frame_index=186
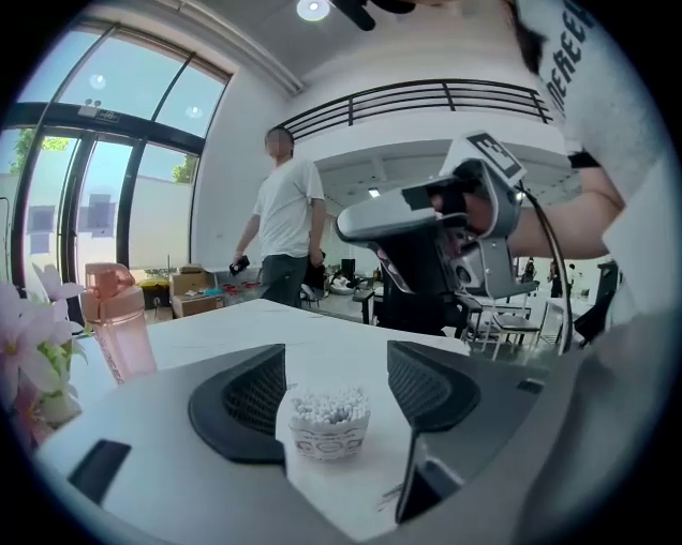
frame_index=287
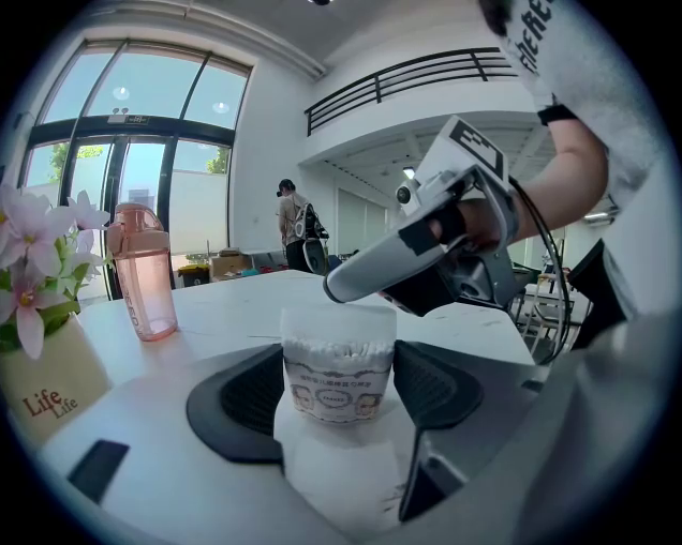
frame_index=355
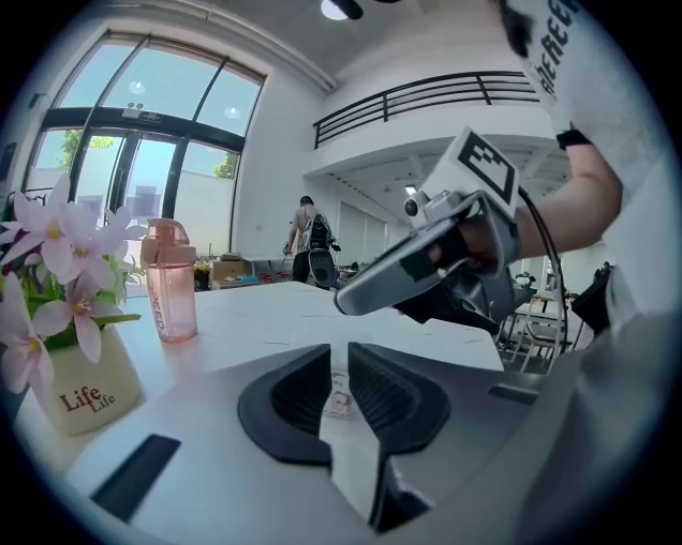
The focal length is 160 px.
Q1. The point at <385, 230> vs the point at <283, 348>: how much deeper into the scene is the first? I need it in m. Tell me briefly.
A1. About 4.91 m.

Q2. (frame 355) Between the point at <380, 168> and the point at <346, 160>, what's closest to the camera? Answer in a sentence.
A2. The point at <346, 160> is closer.

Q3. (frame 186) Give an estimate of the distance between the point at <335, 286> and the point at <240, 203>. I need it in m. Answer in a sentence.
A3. It's about 3.04 m.

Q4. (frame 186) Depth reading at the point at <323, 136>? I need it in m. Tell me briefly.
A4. 1.87 m or so.

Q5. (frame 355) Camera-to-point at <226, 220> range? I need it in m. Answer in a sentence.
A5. That's 2.06 m.

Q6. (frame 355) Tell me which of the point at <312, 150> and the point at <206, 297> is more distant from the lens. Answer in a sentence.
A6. It's the point at <312, 150>.

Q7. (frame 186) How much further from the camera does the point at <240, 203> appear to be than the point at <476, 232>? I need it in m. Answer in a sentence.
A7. My estimate is 2.00 m.

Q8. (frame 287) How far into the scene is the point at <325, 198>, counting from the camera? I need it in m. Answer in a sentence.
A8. The point at <325, 198> sits about 3.10 m away.

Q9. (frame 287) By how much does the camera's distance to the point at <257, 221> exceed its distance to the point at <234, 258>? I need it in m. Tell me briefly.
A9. Something like 0.40 m.

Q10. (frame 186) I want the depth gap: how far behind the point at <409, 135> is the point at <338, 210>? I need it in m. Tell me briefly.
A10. 3.32 m, approximately.

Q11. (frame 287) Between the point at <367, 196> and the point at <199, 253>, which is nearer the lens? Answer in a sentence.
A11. The point at <199, 253> is nearer the lens.

